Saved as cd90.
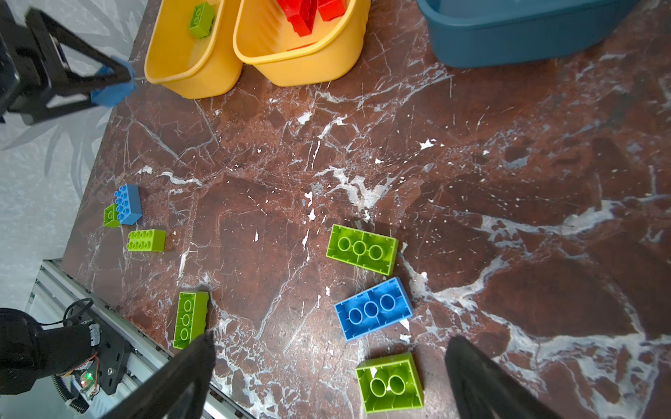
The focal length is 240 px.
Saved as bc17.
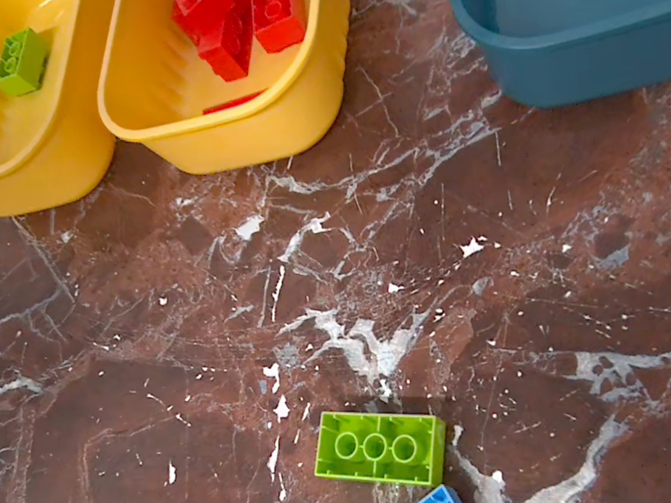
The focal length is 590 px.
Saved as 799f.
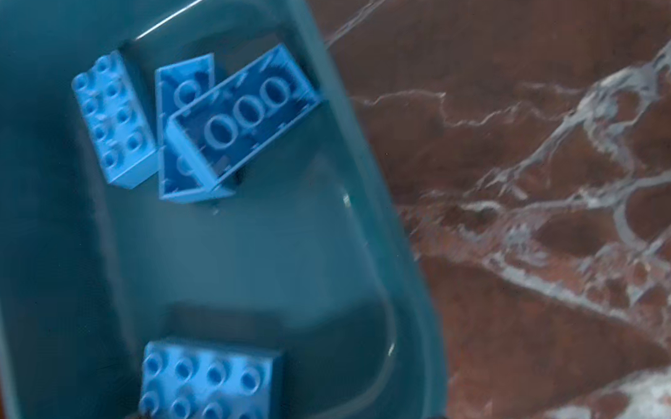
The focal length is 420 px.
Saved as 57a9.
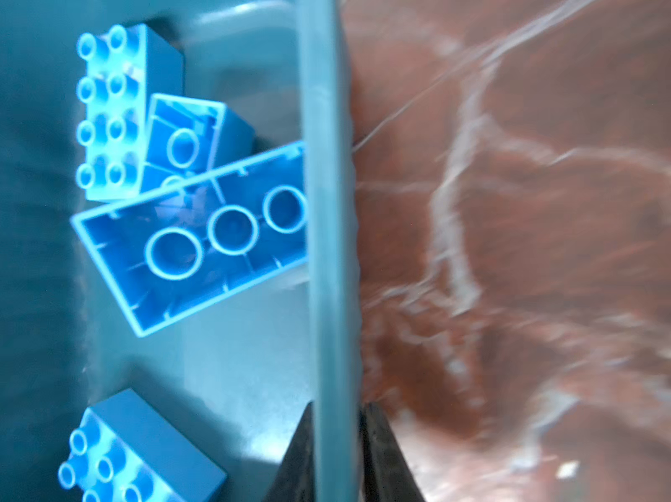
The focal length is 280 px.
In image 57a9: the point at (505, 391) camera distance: 0.09 metres
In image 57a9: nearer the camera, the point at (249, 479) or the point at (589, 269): The point at (589, 269)
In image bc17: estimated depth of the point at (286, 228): 0.40 metres
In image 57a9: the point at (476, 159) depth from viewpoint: 0.10 metres
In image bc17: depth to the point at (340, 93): 0.40 metres
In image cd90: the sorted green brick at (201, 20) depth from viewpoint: 0.42 metres
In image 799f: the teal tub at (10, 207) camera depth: 0.18 metres
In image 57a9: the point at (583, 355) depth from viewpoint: 0.09 metres
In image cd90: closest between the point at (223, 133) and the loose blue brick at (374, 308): The loose blue brick at (374, 308)
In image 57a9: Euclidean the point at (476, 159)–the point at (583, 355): 0.07 metres
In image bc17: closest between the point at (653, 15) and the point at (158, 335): The point at (653, 15)
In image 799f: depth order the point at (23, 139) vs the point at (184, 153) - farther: The point at (23, 139)
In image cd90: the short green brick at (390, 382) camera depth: 0.19 metres
